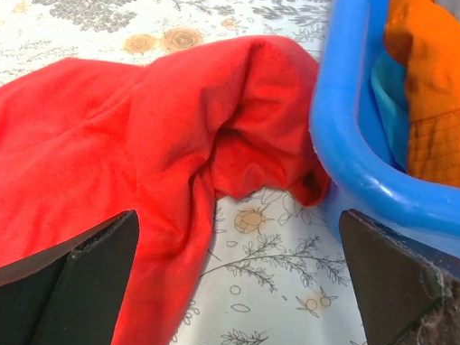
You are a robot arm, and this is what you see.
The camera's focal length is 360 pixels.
1. To move the bin @ 355,160 closer to the middle of the picture, which way would it have to go, right or left?
left
2. Would taping a card over the right half of the image leave the orange hat @ 455,115 mostly uncovered?
no
3. If the bin @ 355,160 were slid sideways to the nearer side edge of the photo, which edge would it reach, left or right?
right
4. Which side of the orange hat @ 455,115 do I nudge, right or left, so it ends up farther from the middle of the image?
left
